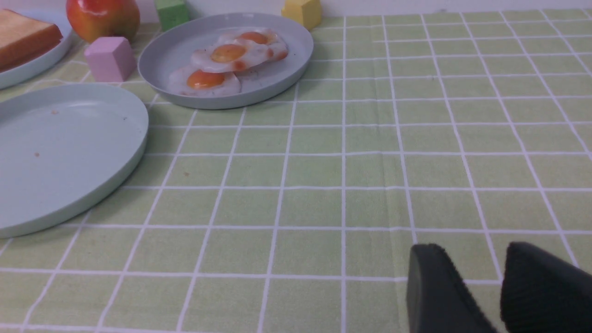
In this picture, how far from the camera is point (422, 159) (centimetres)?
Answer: 33.3 centimetres
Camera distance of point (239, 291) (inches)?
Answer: 10.3 inches
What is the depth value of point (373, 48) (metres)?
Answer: 0.468 metres
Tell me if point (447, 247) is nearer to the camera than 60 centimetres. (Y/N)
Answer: Y
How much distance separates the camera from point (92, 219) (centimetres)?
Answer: 31.3 centimetres
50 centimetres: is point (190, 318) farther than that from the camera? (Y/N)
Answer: N
